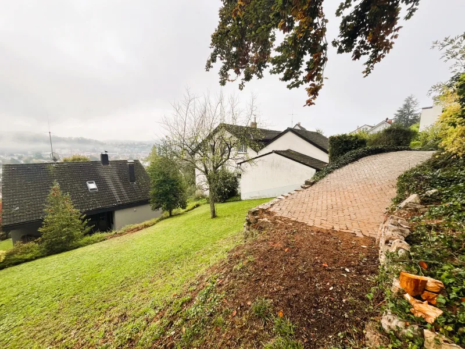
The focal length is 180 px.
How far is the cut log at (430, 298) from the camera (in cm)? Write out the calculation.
Opposite edges: (421, 295), (436, 299)
True span ≈ 14.0 cm
Span in the image = √((436 - 421)² + (299 - 295)²) = 16 px
Distance from the camera = focal length · true span / span in the image = 180 · 14.0 / 16 = 157.5 cm
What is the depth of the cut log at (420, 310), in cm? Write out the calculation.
Opposite edges: (403, 294), (441, 314)
True span ≈ 35.3 cm
Span in the image = √((441 - 403)² + (314 - 294)²) = 43 px
Distance from the camera = focal length · true span / span in the image = 180 · 35.3 / 43 = 147.8 cm
